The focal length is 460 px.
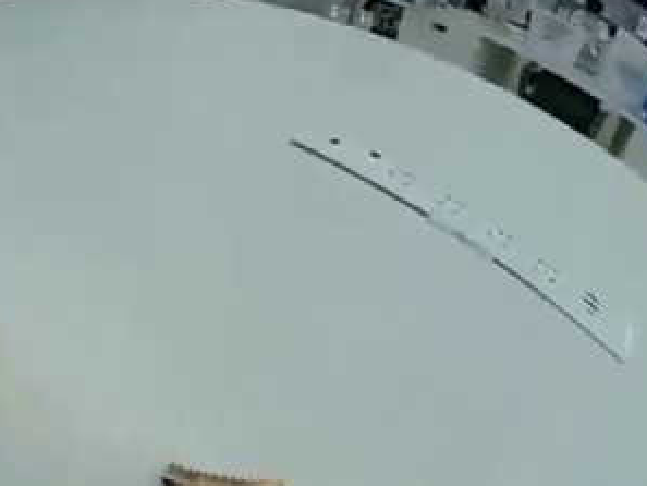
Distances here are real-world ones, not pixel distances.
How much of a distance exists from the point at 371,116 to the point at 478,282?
0.240 meters

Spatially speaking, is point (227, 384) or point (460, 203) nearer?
point (227, 384)

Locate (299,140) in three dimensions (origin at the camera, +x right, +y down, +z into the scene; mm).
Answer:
(-17, -84, 370)

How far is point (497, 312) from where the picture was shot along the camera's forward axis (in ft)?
0.847

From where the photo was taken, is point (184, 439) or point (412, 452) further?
point (412, 452)

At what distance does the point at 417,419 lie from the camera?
0.605 ft

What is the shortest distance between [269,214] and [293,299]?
0.234 ft

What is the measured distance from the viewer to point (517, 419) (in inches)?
7.81

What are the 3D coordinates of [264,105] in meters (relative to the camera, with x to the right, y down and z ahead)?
(-0.050, -0.132, 0.422)

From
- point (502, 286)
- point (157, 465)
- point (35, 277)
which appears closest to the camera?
point (157, 465)

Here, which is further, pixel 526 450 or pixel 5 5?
pixel 5 5

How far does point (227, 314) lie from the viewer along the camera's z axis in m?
0.205

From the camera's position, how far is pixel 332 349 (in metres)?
0.204

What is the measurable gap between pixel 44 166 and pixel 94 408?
0.203 meters

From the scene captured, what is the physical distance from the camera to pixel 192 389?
169 millimetres

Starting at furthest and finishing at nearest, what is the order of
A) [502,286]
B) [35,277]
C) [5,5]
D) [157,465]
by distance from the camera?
[5,5]
[502,286]
[35,277]
[157,465]

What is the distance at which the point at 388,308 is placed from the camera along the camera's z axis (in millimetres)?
235

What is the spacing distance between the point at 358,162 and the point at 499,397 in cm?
21.3

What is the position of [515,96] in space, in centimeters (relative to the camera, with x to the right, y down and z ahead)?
(36.4, -28.3, 77.8)

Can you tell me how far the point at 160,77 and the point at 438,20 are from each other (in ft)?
6.256

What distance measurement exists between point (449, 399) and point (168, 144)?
25.8 cm

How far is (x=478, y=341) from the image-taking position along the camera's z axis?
23.4 centimetres

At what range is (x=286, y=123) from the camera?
0.395 m
